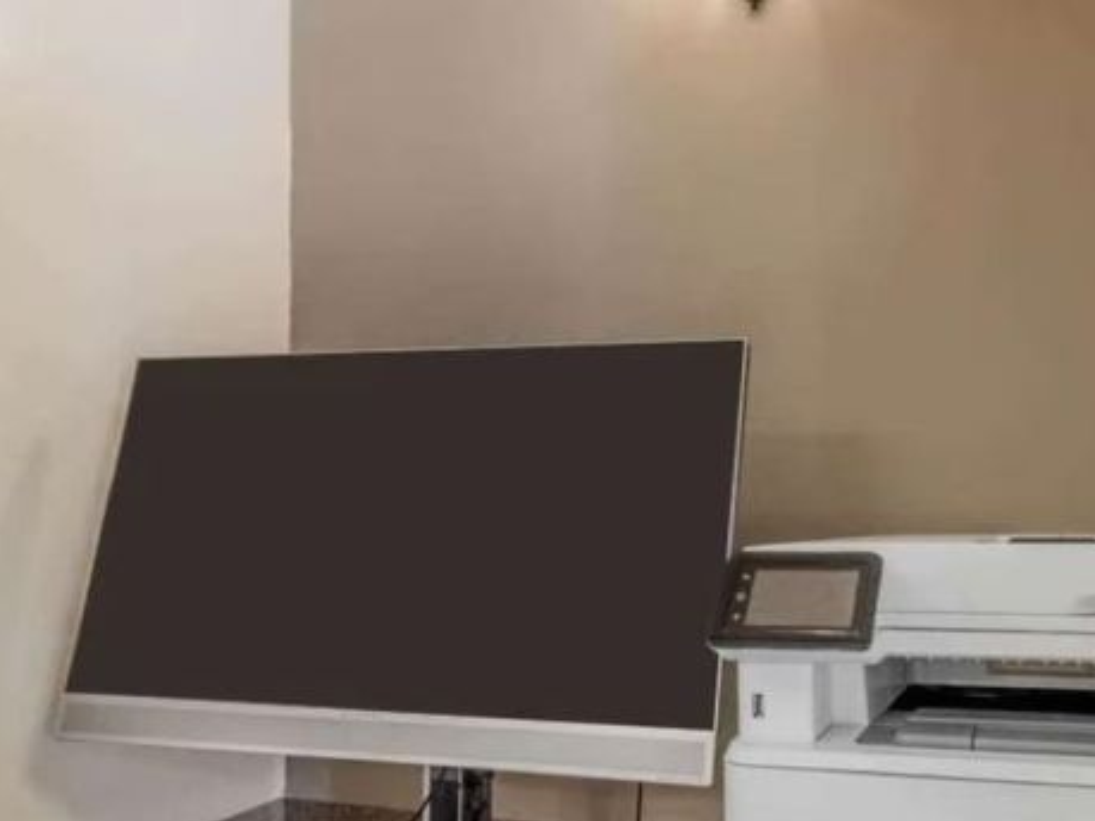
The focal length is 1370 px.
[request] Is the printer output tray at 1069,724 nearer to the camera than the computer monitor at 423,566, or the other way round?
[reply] printer output tray
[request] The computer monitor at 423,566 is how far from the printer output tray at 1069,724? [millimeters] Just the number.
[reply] 484
